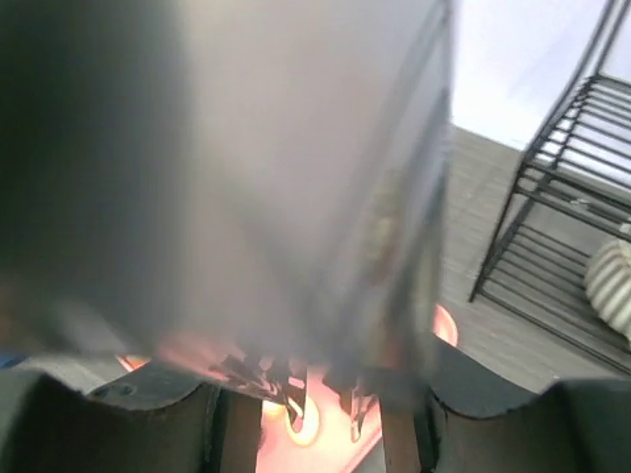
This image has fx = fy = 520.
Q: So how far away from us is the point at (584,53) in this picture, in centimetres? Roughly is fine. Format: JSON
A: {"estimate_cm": 53}
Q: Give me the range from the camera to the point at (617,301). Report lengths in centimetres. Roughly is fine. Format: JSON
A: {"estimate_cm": 39}
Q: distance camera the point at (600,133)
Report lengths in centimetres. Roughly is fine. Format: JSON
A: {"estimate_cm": 56}
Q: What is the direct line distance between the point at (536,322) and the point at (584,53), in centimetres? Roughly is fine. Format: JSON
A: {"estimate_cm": 29}
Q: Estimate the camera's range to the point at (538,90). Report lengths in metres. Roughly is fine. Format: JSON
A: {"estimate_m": 0.58}
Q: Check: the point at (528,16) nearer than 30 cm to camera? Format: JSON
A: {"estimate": false}
